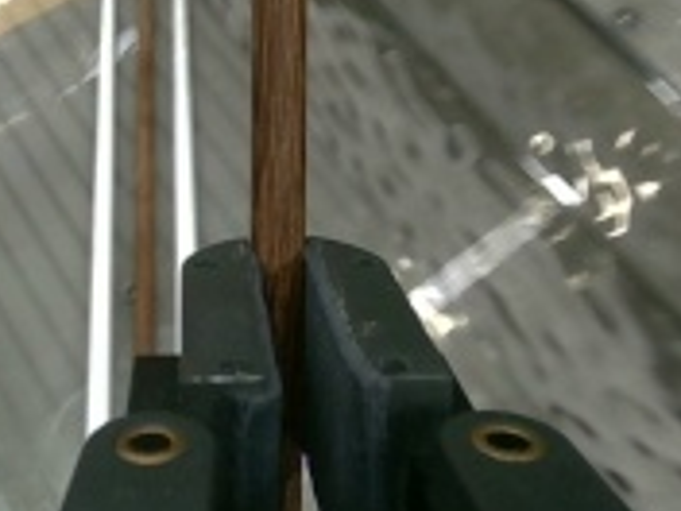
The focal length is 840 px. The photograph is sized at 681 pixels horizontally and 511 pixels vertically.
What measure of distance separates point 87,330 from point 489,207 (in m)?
0.123

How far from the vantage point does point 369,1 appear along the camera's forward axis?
0.270 m

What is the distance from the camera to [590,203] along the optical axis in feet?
0.765

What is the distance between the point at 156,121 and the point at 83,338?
7.4 cm

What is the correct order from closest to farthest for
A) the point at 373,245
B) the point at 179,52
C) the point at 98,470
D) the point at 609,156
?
the point at 98,470 → the point at 609,156 → the point at 373,245 → the point at 179,52

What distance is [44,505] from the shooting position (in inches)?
8.28

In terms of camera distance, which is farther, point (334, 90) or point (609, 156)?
point (334, 90)

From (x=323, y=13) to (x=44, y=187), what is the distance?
109mm

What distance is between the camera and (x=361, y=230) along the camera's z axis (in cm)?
25.1

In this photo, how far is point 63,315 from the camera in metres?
0.232

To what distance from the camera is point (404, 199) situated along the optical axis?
0.834 feet

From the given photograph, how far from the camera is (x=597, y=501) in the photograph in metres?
0.066

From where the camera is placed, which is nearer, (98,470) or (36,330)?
(98,470)

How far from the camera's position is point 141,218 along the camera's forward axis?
0.242m

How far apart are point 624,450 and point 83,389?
0.477 ft

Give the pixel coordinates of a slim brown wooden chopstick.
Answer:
(280, 40)

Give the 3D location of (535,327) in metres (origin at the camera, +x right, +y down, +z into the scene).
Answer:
(0.053, 0.020, 0.244)

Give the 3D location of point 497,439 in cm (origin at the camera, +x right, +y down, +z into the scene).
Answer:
(1.3, 1.6, 7.4)
